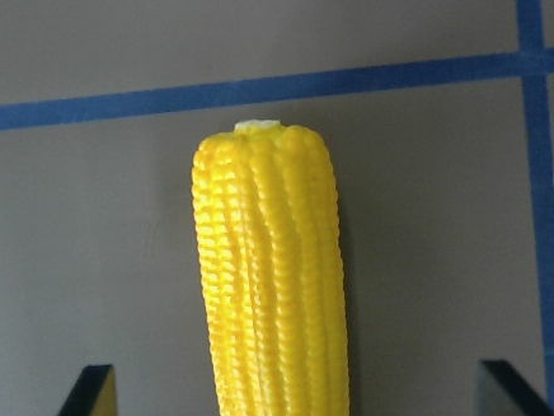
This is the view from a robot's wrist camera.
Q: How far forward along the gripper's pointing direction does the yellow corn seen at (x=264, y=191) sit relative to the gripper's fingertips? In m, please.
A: 0.039 m
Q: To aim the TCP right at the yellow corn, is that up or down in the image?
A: up
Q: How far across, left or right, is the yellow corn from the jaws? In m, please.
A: left by 0.006 m
